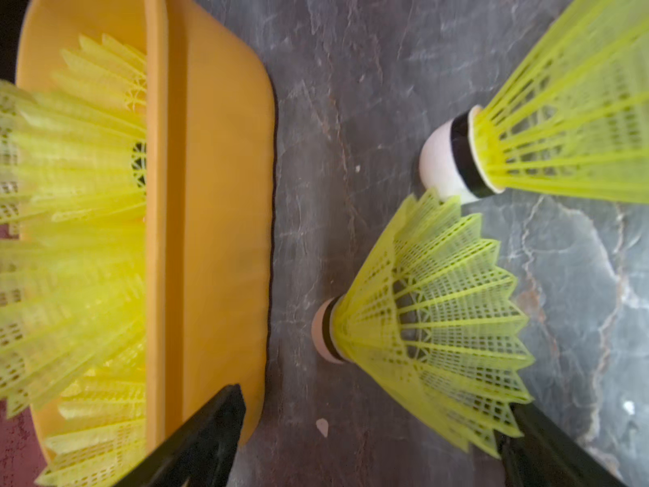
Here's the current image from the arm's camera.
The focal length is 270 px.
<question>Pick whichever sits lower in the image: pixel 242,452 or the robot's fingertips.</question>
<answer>pixel 242,452</answer>
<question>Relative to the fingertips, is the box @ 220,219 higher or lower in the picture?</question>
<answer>higher</answer>
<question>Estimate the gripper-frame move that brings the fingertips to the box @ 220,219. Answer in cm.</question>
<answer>left by 6.1 cm, up by 4.4 cm, forward by 4.5 cm</answer>
